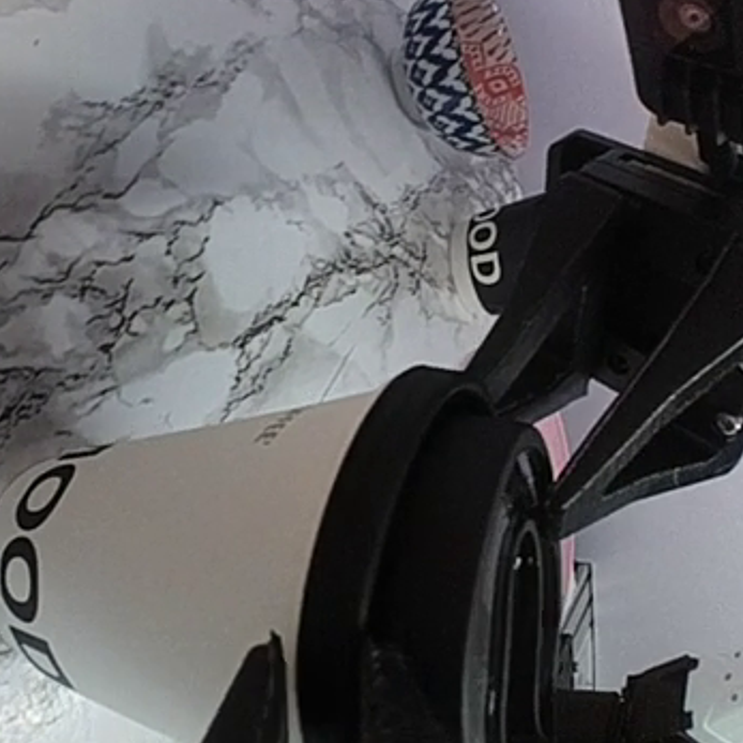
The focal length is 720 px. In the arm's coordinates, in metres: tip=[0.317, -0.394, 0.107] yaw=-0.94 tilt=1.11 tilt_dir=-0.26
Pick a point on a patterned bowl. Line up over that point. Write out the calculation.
Patterned bowl: pixel (457, 71)
Spot straight below the gripper: (322, 674)
Offset right in the image: about 0.230 m
Offset up in the image: about 0.208 m
Image right, in the arm's axes = (cos(yaw), sin(yaw)) = (cos(-0.94), sin(-0.94)) = (0.590, -0.808)
Image up, in the arm's axes = (-sin(yaw), cos(yaw)) = (0.808, 0.590)
Move = offset right * image right + offset up * image up = 0.230 * (0.590, -0.808) + 0.208 * (0.808, 0.590) = (0.304, -0.063) m
Target = tip + move = (0.317, -0.394) + (0.304, -0.063) = (0.621, -0.457) m
Distance to move = sqrt(0.304^2 + (-0.063)^2) = 0.310 m
Already lined up (within 0.02 m)? 0.310 >= 0.02, so no
